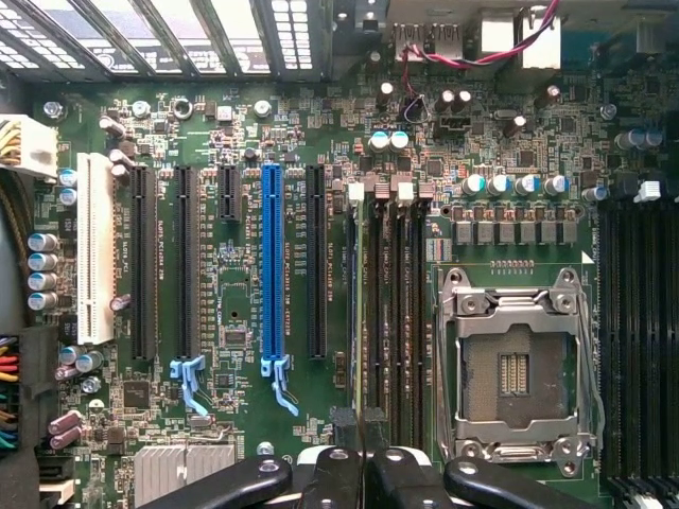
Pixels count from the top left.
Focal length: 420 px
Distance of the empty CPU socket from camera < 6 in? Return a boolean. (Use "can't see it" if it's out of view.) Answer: false
